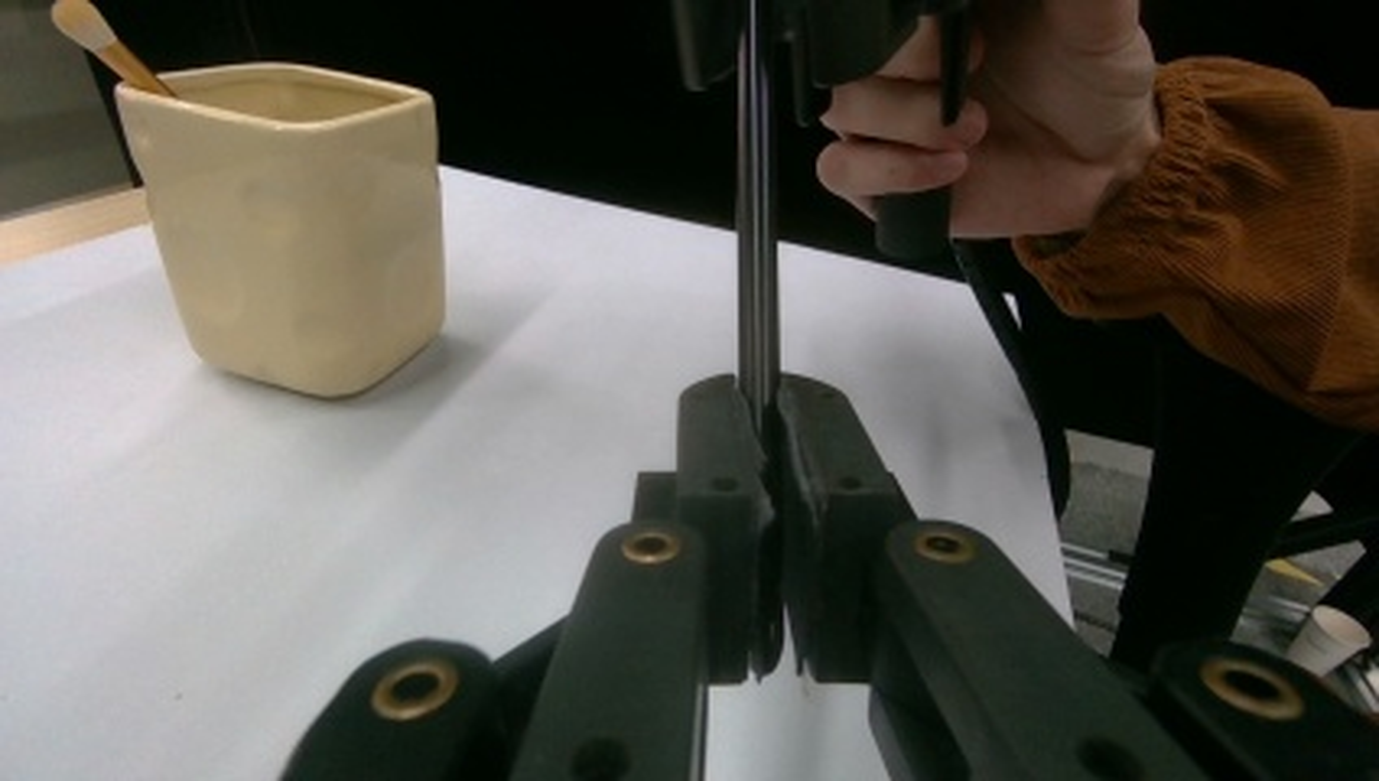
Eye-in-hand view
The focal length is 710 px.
How long is the cream square cup near (284, 154), in millimeters?
138 mm
Estimate how far from the lens the cream square cup near (284, 154) is. Measure in millimeters.
224 mm
